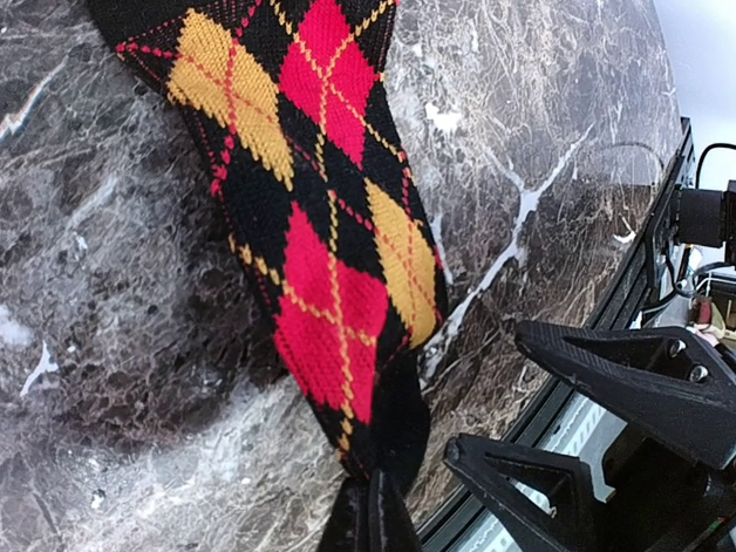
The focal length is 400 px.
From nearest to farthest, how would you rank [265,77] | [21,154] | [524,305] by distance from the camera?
[21,154] → [265,77] → [524,305]

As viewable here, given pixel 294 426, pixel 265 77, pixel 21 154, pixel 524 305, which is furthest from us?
pixel 524 305

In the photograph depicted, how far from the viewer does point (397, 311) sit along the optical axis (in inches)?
5.02

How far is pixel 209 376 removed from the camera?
0.111 m

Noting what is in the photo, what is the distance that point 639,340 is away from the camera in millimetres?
131

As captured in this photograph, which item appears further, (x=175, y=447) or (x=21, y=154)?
(x=175, y=447)

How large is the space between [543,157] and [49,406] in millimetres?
232

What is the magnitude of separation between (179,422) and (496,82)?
0.606 ft

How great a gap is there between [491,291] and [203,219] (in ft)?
0.427

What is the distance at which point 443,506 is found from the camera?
192mm

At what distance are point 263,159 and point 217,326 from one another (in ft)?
0.160

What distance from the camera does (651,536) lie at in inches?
3.78

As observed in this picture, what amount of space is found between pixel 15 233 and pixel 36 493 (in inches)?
3.08

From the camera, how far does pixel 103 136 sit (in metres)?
0.084

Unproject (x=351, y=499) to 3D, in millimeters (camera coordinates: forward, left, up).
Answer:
(76, 3, -47)

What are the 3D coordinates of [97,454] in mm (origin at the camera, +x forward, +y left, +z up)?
(92, 79, -53)

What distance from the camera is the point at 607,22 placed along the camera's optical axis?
235 mm

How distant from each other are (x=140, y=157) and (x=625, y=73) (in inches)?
13.82

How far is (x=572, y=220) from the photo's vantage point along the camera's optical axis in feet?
0.719

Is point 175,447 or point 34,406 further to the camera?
point 175,447

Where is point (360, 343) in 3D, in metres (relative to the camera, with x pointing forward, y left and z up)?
(0.113, 0.002, -0.019)

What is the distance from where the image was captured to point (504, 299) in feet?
0.616

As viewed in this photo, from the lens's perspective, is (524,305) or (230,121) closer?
(230,121)
